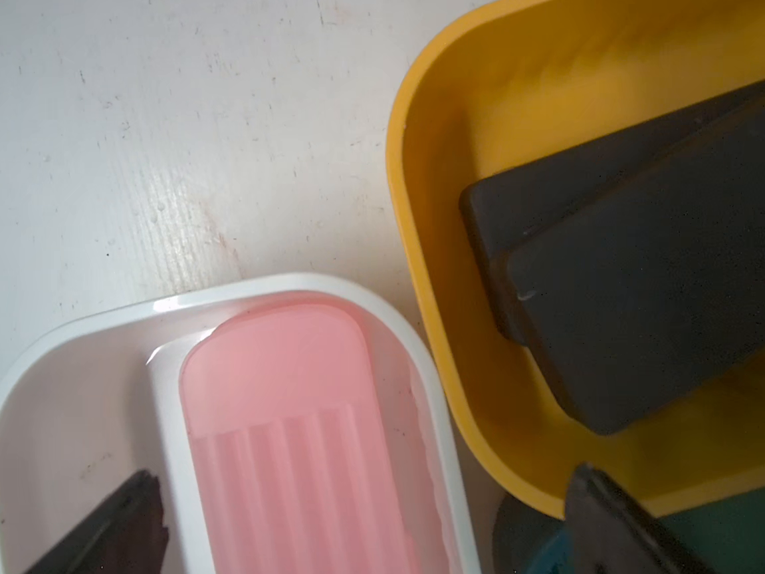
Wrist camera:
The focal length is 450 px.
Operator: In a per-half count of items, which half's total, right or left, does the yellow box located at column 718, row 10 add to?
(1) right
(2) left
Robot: 1
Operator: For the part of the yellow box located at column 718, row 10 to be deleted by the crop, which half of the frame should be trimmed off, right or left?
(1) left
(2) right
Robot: 2
